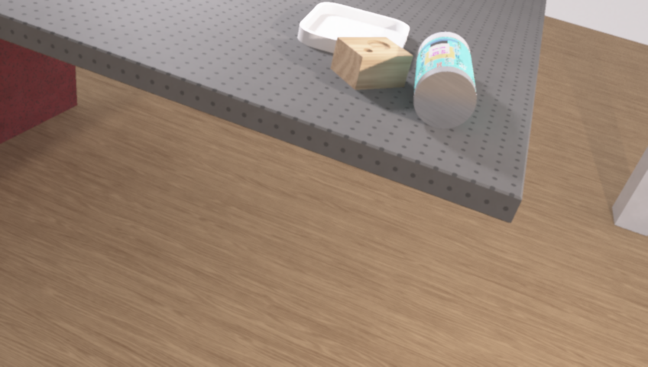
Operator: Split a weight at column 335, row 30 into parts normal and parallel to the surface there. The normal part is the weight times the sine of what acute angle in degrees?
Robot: 90°
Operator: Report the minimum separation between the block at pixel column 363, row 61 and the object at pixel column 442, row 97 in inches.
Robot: 0.3 inches
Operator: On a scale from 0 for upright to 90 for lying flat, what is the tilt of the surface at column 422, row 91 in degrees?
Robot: 0°
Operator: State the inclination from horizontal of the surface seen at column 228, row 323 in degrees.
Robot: 0°
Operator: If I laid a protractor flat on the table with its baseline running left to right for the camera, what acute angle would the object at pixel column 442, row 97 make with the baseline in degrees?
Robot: 80°
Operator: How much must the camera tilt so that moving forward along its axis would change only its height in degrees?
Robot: 57°
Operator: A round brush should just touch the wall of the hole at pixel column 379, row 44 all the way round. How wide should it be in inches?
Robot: 1.1 inches
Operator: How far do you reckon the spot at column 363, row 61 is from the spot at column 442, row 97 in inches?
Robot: 3.9 inches
